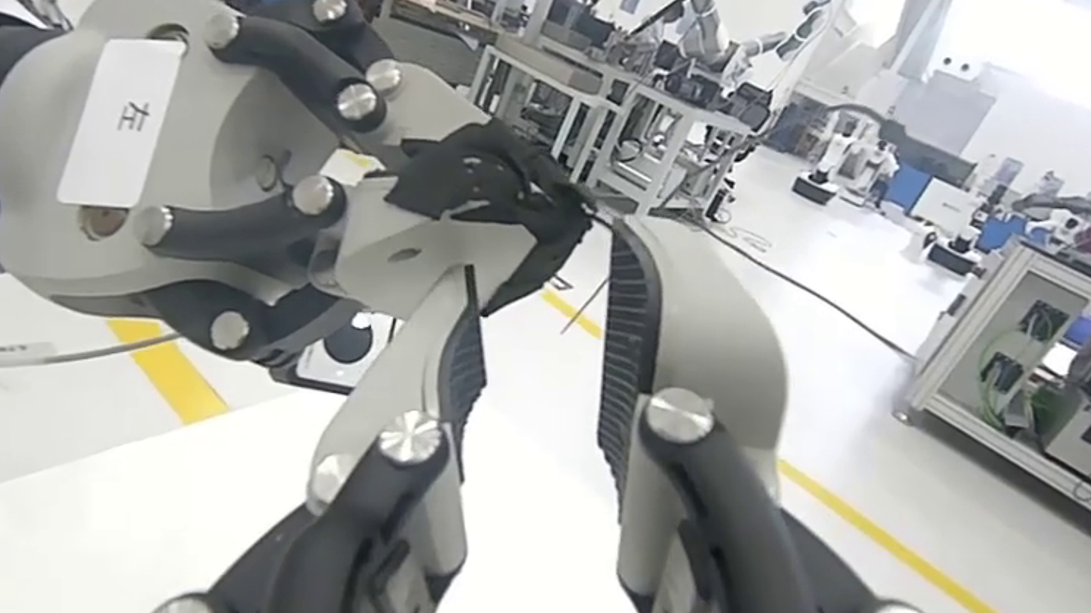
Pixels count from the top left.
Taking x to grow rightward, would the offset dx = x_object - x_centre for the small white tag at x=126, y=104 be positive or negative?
negative
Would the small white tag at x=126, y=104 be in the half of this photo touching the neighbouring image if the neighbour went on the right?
no
